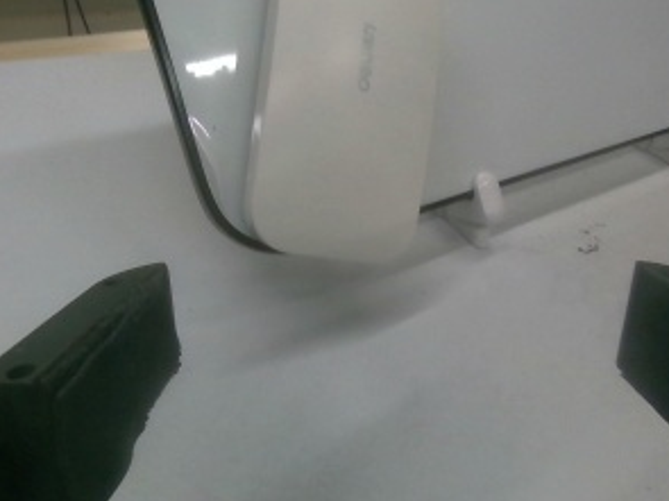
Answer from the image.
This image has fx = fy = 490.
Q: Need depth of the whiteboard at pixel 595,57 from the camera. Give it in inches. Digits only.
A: 9.7
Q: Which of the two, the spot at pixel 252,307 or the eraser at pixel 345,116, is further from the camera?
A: spot at pixel 252,307
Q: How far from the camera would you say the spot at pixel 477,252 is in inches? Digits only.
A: 9.0
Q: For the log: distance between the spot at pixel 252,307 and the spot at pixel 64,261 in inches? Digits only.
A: 3.3
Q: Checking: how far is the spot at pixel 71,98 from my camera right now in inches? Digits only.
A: 12.0
